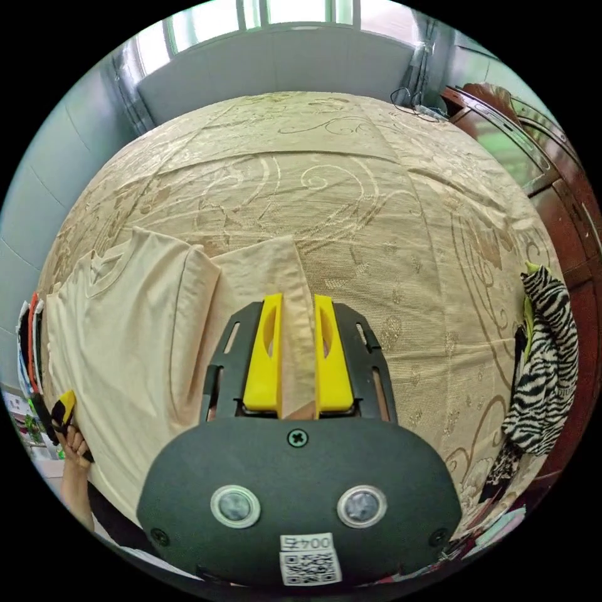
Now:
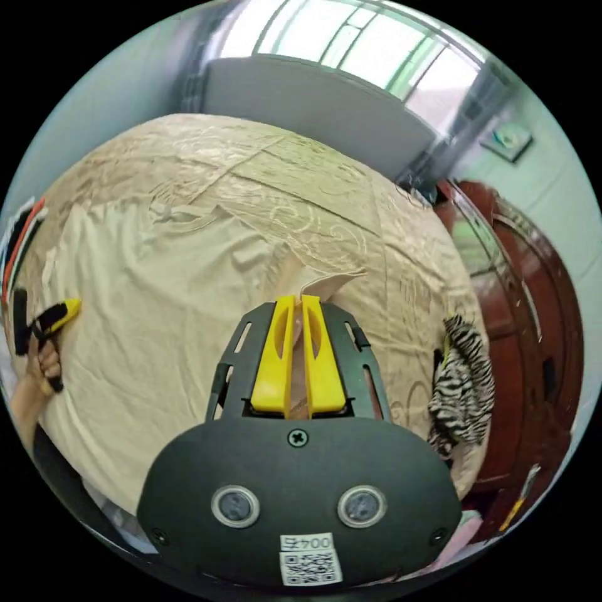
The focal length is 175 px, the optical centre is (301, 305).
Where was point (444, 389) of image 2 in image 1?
[526, 396]
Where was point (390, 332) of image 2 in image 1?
[452, 335]
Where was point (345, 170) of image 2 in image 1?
[319, 104]
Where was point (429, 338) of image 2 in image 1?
[508, 315]
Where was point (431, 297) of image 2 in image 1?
[498, 240]
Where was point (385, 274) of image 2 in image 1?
[424, 222]
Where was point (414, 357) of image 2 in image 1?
[490, 361]
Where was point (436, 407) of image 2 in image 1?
[512, 426]
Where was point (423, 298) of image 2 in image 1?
[489, 245]
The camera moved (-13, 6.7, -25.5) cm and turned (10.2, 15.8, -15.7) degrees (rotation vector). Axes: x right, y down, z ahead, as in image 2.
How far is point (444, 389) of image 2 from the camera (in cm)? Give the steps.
Match in image 1: (526, 396)
Lens distortion: too large to triangulate
Depth ≈ 47.2 cm
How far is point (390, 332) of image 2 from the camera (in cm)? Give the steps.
Match in image 1: (452, 335)
Lens distortion: too large to triangulate
Depth ≈ 52.0 cm
